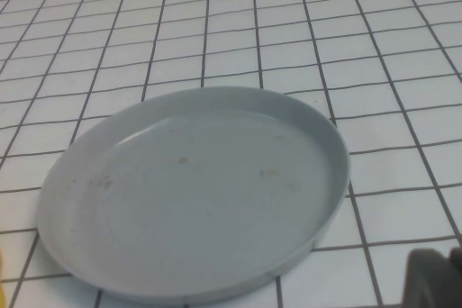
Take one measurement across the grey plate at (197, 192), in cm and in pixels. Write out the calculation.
Physical size ~ 19.7 cm
Opposite edges: (37, 219), (349, 174)
Size in pixels = sqrt((349 - 37)**2 + (219 - 174)**2) = 315 px
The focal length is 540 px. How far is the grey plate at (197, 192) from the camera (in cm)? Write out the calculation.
Distance = focal length * physical size / size in pixels = 540 * 19.7 / 315 = 33.8 cm
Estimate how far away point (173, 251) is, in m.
0.33
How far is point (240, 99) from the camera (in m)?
0.43
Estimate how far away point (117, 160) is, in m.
0.40
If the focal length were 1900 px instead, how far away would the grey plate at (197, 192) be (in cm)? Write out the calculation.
Distance = focal length * physical size / size in pixels = 1900 * 19.7 / 315 = 118.8 cm
